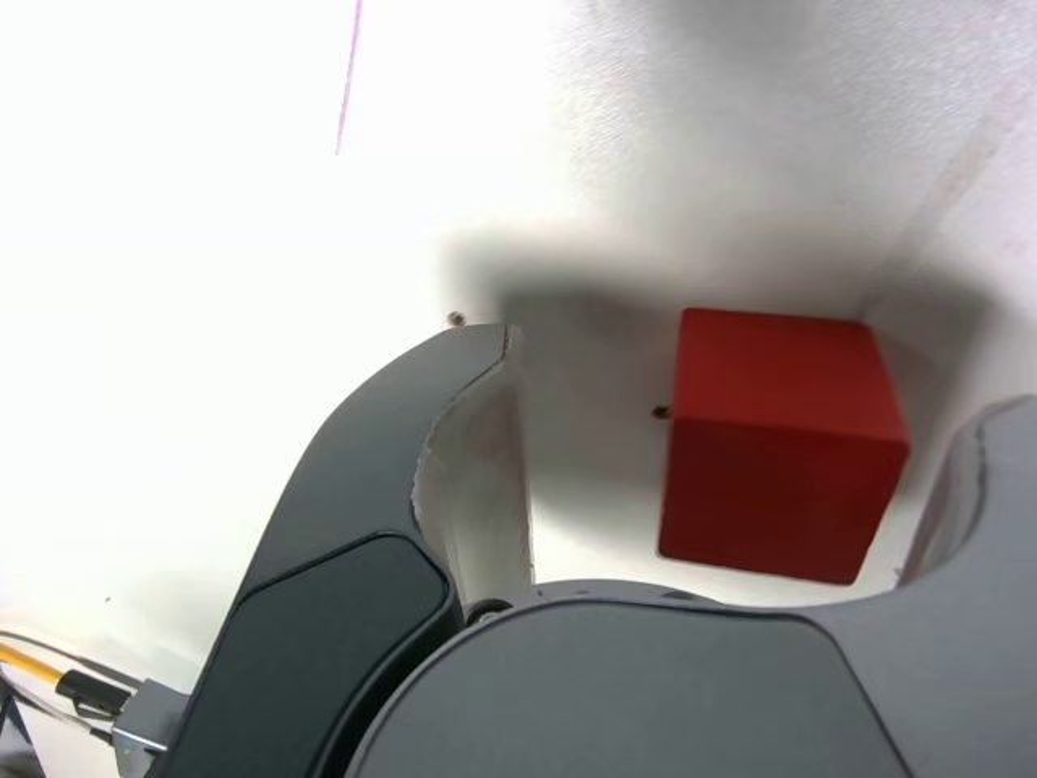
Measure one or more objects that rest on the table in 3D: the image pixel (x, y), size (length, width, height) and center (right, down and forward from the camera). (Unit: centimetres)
1. red cube: [789, 446], [3.9, 3.8, 4.1], [5.2, 0.9, 13.4] cm

